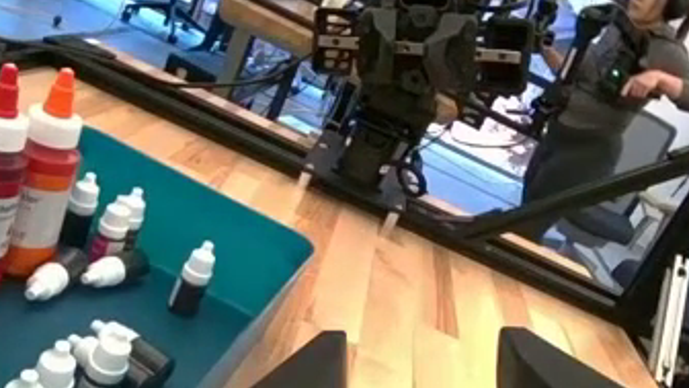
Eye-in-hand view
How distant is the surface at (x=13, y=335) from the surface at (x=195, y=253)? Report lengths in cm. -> I'd say 11.3 centimeters.
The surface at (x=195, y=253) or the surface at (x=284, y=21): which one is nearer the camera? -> I'd say the surface at (x=195, y=253).
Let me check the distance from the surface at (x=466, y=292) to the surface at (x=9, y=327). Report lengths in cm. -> approx 43.7 centimeters
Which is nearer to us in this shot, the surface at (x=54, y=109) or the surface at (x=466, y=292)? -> The surface at (x=54, y=109) is closer to the camera.
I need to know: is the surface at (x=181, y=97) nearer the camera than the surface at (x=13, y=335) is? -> no
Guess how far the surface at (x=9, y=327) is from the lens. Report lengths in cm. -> About 34.5 centimeters.
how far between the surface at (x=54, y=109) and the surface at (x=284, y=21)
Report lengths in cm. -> About 200.6 centimeters.
